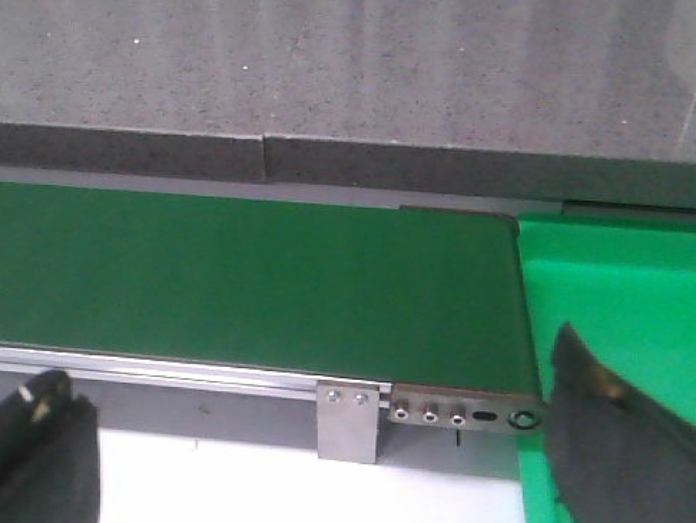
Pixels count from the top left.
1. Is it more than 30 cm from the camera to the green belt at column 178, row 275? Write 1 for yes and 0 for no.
1
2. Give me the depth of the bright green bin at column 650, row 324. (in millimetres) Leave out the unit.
510
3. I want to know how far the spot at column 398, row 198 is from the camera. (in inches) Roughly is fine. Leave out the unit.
21
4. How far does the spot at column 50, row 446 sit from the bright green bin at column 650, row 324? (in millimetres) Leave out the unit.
483
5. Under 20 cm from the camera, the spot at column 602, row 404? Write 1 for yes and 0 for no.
1
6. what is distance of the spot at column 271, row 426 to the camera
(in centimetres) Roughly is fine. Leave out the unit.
44
